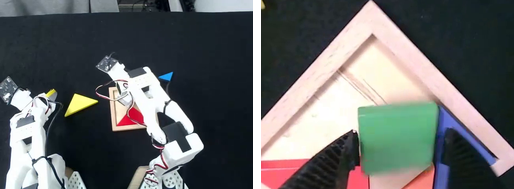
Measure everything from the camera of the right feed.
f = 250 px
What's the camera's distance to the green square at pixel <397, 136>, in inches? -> approximately 4.9 inches
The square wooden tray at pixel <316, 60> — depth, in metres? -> approximately 0.123 metres
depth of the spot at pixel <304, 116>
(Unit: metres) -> approximately 0.136 metres
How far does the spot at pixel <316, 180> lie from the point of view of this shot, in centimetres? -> approximately 9.2 centimetres
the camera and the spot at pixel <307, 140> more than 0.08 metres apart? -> yes
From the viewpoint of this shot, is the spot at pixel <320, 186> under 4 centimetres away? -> no
